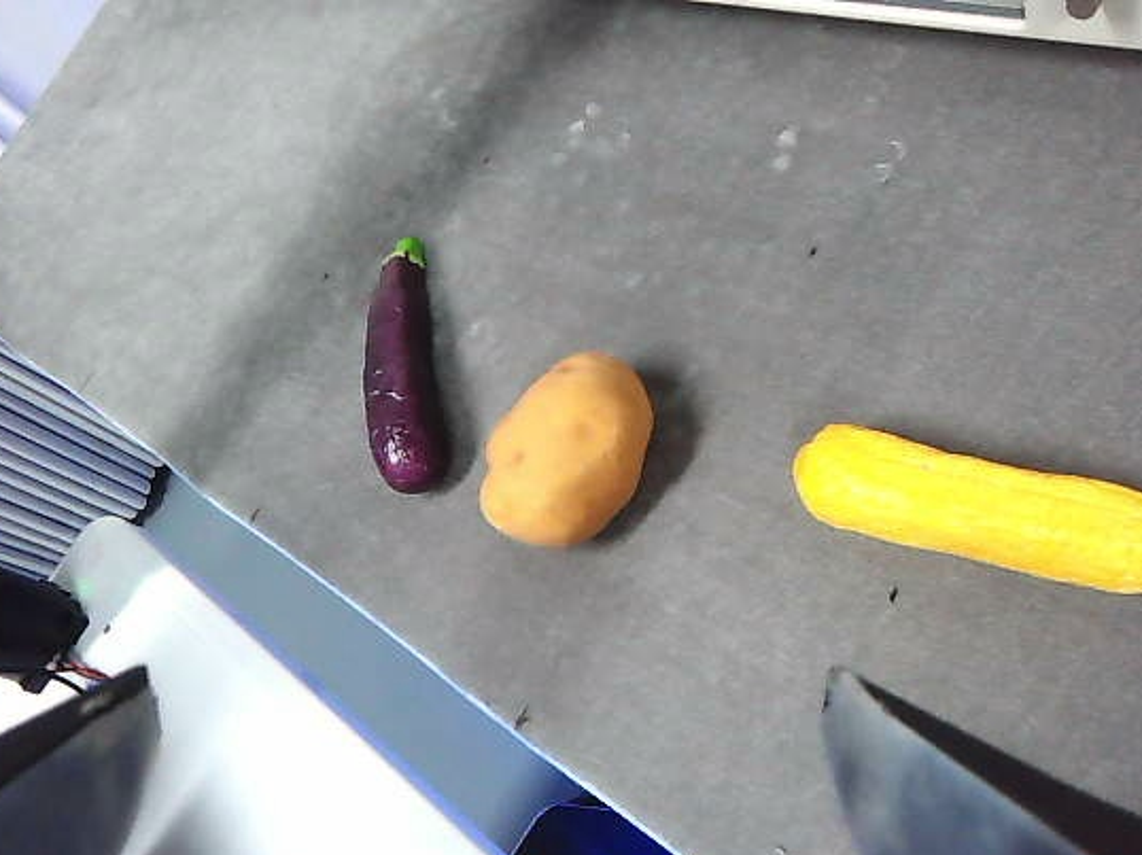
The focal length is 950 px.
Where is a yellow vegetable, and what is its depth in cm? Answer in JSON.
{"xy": [1064, 529], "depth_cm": 31.1}
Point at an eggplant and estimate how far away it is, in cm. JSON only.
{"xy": [404, 419], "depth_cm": 47.2}
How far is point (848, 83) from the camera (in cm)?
45.4
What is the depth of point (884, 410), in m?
0.39
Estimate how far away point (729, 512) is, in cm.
40.8
